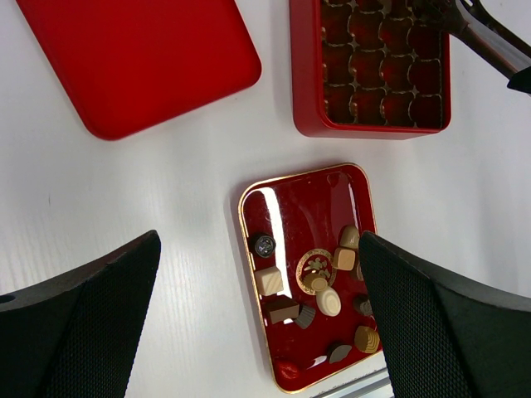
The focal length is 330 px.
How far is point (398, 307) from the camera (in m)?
0.11
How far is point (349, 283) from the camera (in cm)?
40.3
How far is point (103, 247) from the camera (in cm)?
30.2
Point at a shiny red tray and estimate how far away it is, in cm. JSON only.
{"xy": [304, 209], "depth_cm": 37.9}
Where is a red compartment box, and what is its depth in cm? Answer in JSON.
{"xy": [369, 66], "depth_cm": 36.2}
